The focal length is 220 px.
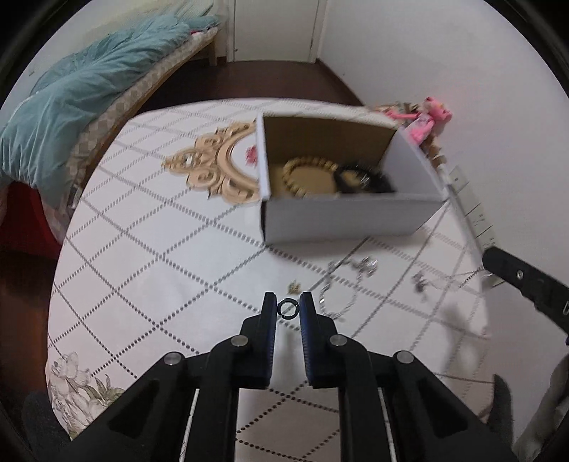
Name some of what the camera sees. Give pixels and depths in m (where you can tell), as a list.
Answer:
- table [149, 270]: 0.181 m
- small dark ring [287, 307]
- black band [366, 181]
- silver bracelet [350, 281]
- teal duvet [82, 107]
- open white cardboard box [341, 222]: 0.188 m

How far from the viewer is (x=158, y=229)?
0.20 meters

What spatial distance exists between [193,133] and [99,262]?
0.23 meters

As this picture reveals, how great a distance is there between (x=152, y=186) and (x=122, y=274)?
0.12 meters

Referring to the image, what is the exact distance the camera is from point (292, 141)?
0.778ft

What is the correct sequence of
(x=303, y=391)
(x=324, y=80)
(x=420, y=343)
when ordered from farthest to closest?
1. (x=324, y=80)
2. (x=420, y=343)
3. (x=303, y=391)

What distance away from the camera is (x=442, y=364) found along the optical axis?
16.1 centimetres

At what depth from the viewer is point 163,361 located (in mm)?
61

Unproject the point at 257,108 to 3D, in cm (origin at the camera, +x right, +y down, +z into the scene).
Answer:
(-5.2, -23.4, 33.1)

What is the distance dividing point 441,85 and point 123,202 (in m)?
1.05

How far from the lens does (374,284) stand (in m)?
0.20

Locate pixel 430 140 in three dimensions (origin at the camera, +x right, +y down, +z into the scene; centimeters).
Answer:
(57.1, -40.4, 66.1)

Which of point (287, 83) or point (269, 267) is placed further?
point (287, 83)

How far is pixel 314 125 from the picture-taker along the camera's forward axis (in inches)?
8.67

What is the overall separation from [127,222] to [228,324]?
165mm

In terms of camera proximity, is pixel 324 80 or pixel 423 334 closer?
pixel 423 334

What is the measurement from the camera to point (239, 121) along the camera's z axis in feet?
1.01

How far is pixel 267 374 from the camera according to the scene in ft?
0.22
